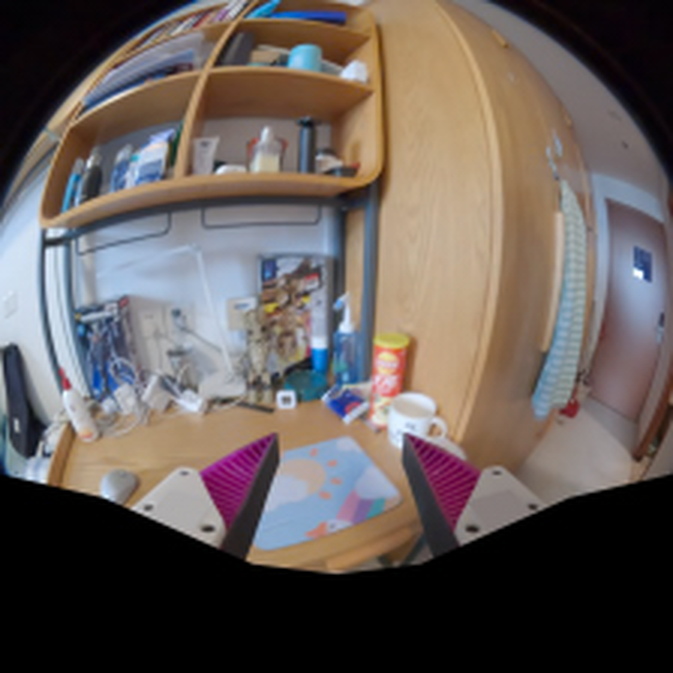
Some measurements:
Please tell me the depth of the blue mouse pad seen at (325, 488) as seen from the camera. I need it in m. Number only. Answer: 0.413
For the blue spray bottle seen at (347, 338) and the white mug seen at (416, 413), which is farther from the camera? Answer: blue spray bottle
